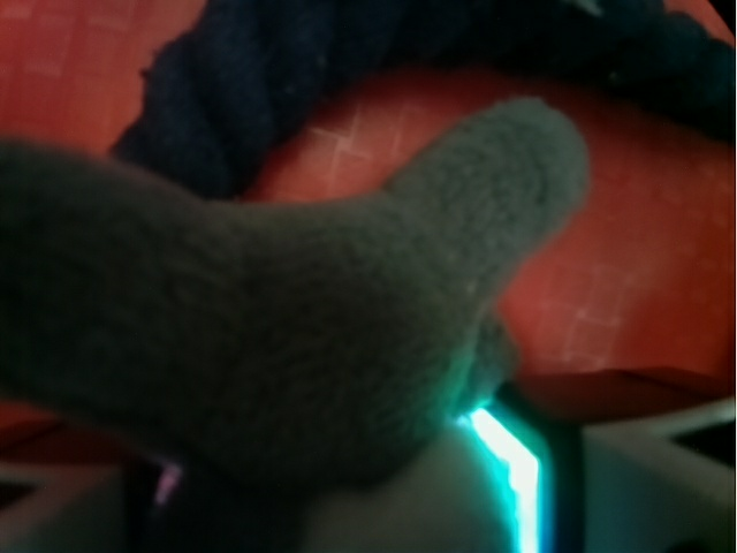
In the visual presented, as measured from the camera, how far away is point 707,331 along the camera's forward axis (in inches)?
2.77

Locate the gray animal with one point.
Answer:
(289, 334)
